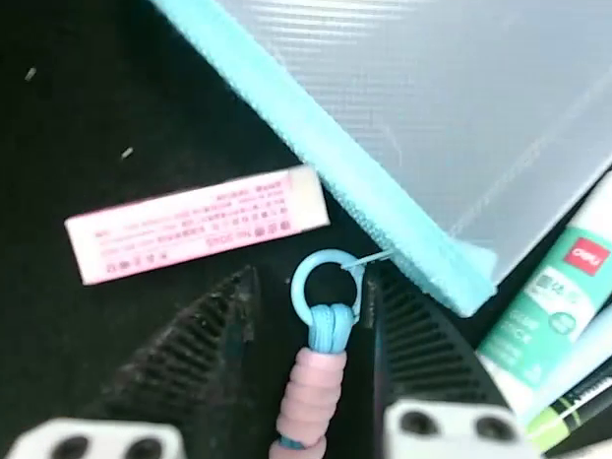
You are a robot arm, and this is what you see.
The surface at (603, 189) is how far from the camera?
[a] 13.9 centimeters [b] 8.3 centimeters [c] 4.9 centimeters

a

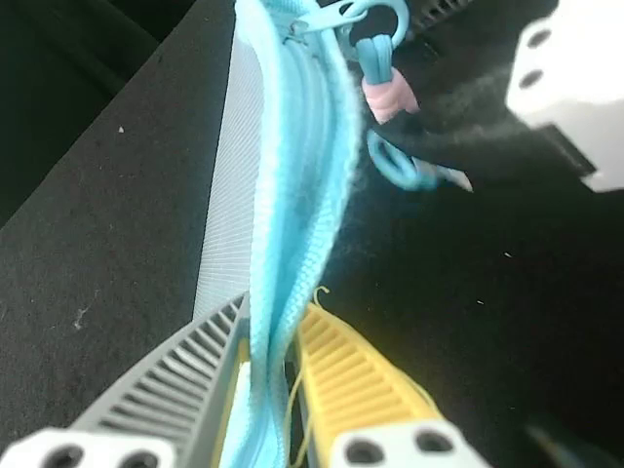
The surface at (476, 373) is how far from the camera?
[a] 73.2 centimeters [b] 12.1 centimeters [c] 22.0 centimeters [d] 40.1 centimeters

c

